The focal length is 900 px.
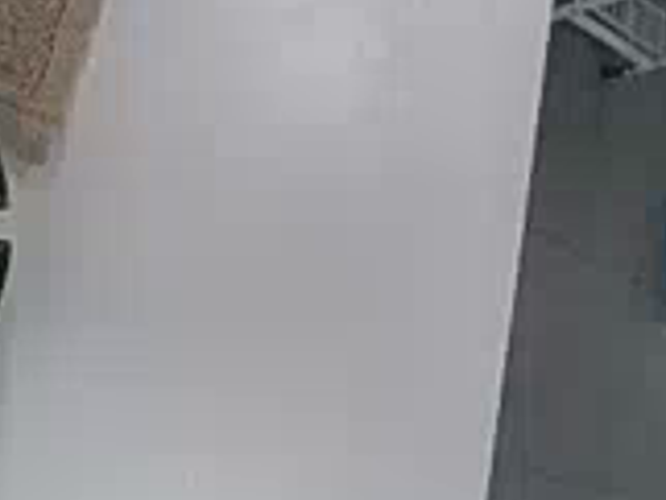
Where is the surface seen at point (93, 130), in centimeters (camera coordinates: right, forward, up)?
(-6.3, 23.1, 3.1)

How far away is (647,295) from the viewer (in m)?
1.76

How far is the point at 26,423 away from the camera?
0.705 feet

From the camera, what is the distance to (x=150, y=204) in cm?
24.0

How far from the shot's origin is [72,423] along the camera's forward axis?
22.2 cm

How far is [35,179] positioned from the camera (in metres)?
0.22

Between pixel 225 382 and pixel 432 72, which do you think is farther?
pixel 432 72

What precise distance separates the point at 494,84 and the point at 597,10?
4.532 feet

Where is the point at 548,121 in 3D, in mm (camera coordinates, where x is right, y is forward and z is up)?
(383, 1609, 231)

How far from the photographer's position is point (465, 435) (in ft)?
1.00

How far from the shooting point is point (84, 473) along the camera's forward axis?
8.77 inches

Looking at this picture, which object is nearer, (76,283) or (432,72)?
(76,283)

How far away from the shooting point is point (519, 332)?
152.3 cm

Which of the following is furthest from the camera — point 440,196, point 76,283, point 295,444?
point 440,196

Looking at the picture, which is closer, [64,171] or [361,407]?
[64,171]

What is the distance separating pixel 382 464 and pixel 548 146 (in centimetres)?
139.6

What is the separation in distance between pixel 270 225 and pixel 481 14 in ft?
0.41

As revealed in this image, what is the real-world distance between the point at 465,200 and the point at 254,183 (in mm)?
87

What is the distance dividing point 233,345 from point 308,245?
39 mm

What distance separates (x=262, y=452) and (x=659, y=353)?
1.66 metres

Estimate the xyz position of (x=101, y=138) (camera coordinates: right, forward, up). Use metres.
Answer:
(-0.061, 0.233, 0.029)

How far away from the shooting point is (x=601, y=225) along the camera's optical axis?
1689 mm

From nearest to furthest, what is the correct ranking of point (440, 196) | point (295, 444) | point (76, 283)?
point (76, 283) < point (295, 444) < point (440, 196)
